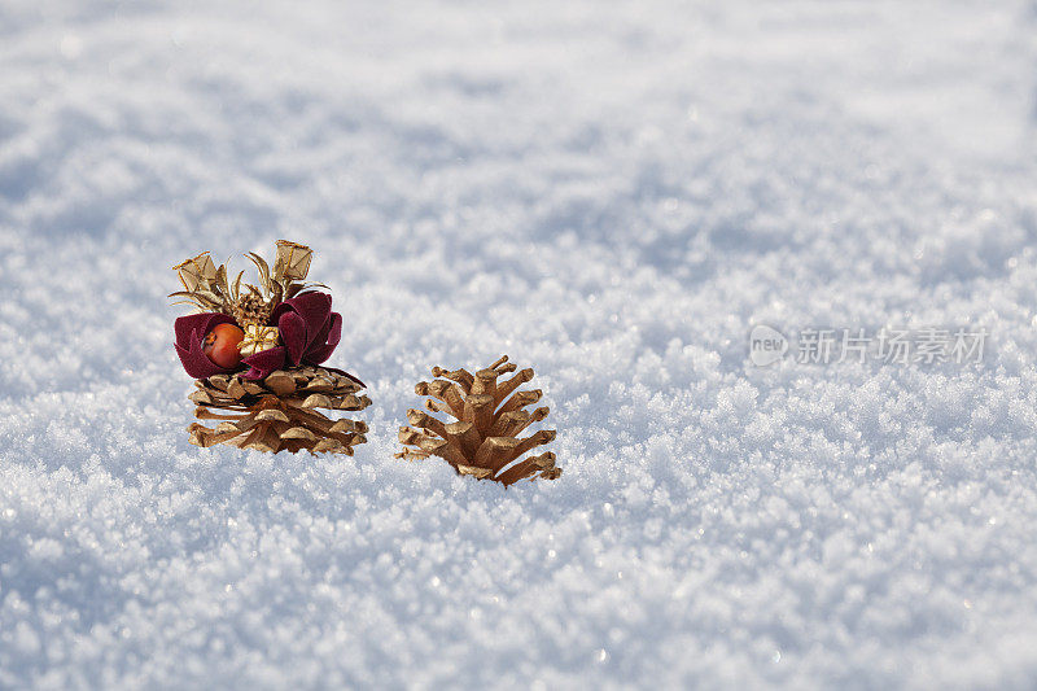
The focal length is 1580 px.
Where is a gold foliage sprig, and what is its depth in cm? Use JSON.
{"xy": [232, 293], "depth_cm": 49.8}
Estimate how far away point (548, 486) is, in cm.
48.7
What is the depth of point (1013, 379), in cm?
53.7
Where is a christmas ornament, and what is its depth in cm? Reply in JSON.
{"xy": [266, 357], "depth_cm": 48.0}
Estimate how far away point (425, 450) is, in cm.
48.4
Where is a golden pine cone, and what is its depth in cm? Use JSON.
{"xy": [280, 411], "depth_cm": 48.5}
